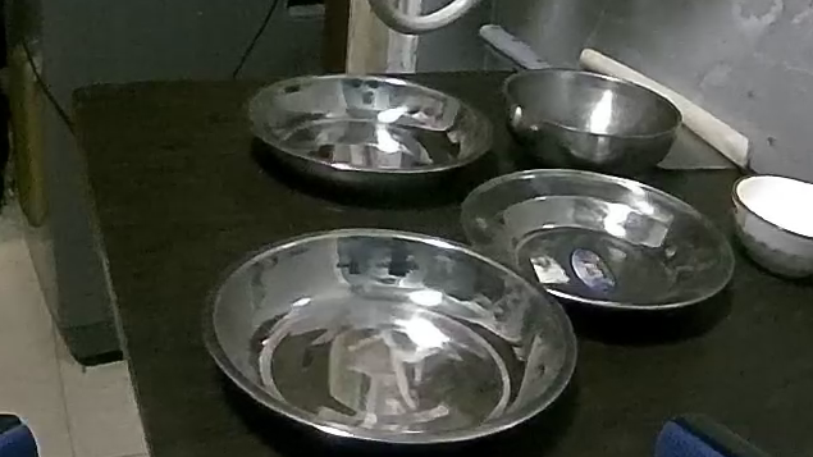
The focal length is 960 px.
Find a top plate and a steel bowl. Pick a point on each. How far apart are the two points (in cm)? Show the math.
Top plate: pixel (360, 135), depth ≈ 64.3 cm
Steel bowl: pixel (368, 337), depth ≈ 44.5 cm
Offset across the image ≈ 10.8 cm
Depth offset = 64.3 - 44.5 = 19.8 cm
Total distance = √(offset across the image² + depth offset²) = √(10.8² + 19.8²) = 22.6 cm
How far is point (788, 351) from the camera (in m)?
0.471
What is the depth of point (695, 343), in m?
0.476
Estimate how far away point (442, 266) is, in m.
0.475
